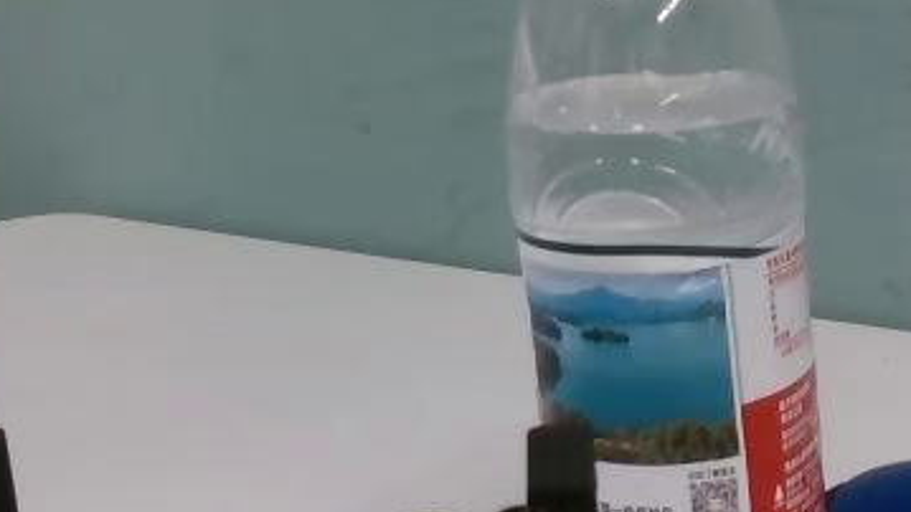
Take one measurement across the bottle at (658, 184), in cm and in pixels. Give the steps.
Real size ≈ 6.1 cm
Edges: (512, 194), (803, 175)
Apparent size = √((803 - 512)² + (194 - 175)²) = 292 px
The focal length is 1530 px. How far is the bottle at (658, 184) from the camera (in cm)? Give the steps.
Distance from the camera = focal length · real size / apparent size = 1530 · 6.1 / 292 = 32.0 cm
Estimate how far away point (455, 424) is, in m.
0.57
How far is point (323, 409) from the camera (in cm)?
59.8
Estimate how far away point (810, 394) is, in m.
0.33
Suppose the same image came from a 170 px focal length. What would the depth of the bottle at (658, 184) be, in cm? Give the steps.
Distance from the camera = focal length · real size / apparent size = 170 · 6.1 / 292 = 3.6 cm
